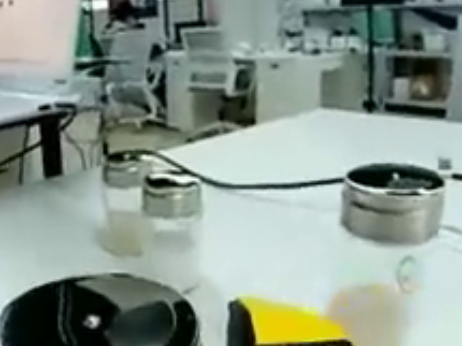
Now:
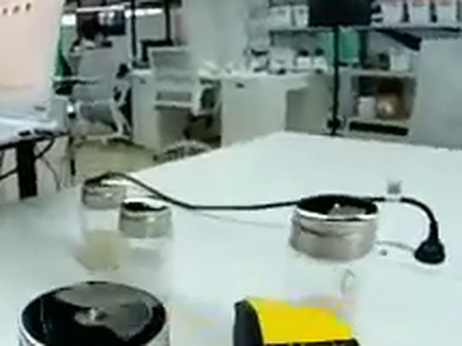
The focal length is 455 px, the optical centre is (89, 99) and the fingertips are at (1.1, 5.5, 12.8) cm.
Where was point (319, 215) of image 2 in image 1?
[375, 189]
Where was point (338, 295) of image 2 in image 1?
[393, 284]
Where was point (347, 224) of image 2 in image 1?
[408, 200]
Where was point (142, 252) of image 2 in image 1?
[169, 234]
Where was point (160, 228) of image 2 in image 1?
[188, 206]
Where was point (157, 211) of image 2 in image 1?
[185, 187]
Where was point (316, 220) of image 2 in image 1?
[373, 194]
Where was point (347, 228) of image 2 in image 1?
[408, 204]
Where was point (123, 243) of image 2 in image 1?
[147, 225]
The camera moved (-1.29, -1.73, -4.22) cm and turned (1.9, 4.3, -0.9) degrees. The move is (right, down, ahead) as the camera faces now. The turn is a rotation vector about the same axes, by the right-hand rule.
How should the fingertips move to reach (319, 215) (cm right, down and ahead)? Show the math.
Same point in image 1: (375, 189)
Lens distortion: too large to triangulate
Depth ≈ 22.6 cm
Right of the camera ≈ 12.9 cm
Down from the camera ≈ 6.6 cm
From the fingertips = (right, down, depth) − fingertips = (12.9, 6.6, 22.6) − (1.1, 5.5, 12.8) = (11.8, 1.1, 9.8) cm
Between the fingers? no
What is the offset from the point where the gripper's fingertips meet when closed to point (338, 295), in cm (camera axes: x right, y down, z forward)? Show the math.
Same point in image 1: (393, 284)
Lens distortion: too large to triangulate
Depth ≈ 21.8 cm
Right of the camera ≈ 14.5 cm
Down from the camera ≈ 11.4 cm
From the fingertips = (right, down, depth) − fingertips = (14.5, 11.4, 21.8) − (1.1, 5.5, 12.8) = (13.4, 5.9, 9.0) cm
Between the fingers? no
